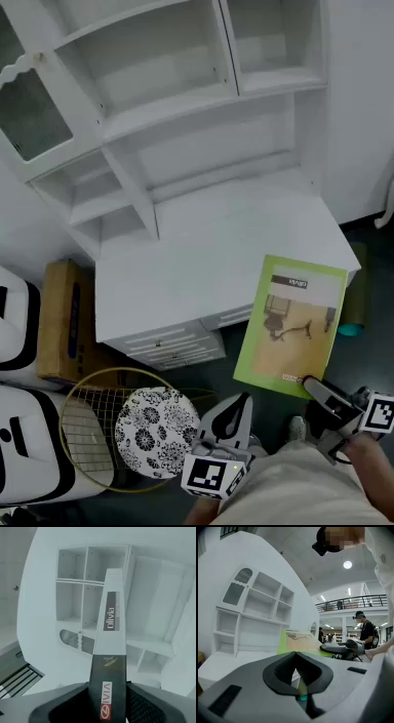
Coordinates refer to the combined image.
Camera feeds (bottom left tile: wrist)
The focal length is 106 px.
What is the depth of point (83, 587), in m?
0.79
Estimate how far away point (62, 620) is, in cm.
103.9
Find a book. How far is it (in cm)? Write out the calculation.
Location: (109, 650)
Endpoints: (92, 651), (125, 655)
Size in pixels = √((125 - 92)² + (655 - 651)²) = 33 px
Actual size ≈ 3.4 cm
Distance from the camera = focal length × actual size / size in pixels = 106 × 3.4 / 33 = 10.9 cm
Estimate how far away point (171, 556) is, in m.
0.62
